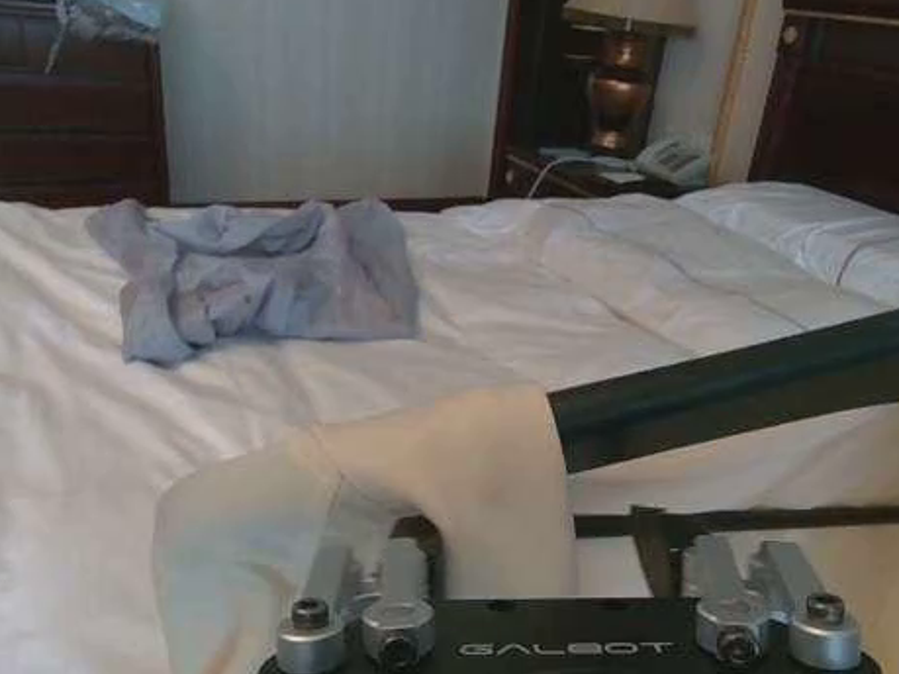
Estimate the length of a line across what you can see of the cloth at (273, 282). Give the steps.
Actual size ≈ 42.2 cm
Opposite edges: (128, 282), (414, 282)
Size in pixels = 414 - 128 = 286 px
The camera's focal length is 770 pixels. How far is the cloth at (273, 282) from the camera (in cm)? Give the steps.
Distance from the camera = focal length × actual size / size in pixels = 770 × 42.2 / 286 = 113.6 cm
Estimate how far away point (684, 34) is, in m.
2.485
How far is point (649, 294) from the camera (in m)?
1.277
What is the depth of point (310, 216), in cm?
122.6
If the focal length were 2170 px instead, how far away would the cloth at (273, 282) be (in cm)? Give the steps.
Distance from the camera = focal length × actual size / size in pixels = 2170 × 42.2 / 286 = 320.2 cm
